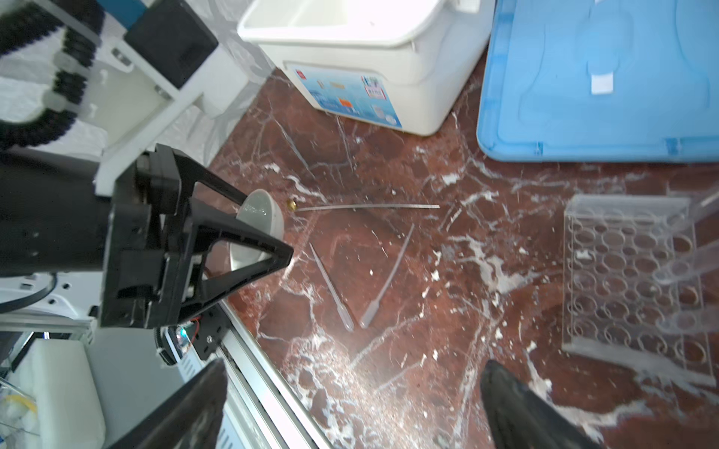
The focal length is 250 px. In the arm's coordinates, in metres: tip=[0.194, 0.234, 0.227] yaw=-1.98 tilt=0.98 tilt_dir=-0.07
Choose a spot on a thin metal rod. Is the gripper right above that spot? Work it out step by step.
Thin metal rod: at (335, 206)
Where the gripper would land: (439, 357)
Offset right in the image ≈ -0.128 m
Offset up in the image ≈ 0.202 m
Image right, in the arm's axes = (cos(yaw), sin(yaw)) = (cos(-1.98), sin(-1.98)) = (-0.398, -0.917)
Image up, in the arm's axes = (-sin(yaw), cos(yaw)) = (0.917, -0.398)
Move = offset right × image right + offset up × image up = -0.128 × (-0.398, -0.917) + 0.202 × (0.917, -0.398) = (0.236, 0.037) m
Goal = tip + move = (0.194, 0.234) + (0.236, 0.037) = (0.430, 0.271) m
Length of the move = √(0.236² + 0.037²) = 0.239 m
Lined up (within 0.02 m)? 0.239 ≥ 0.02, so no
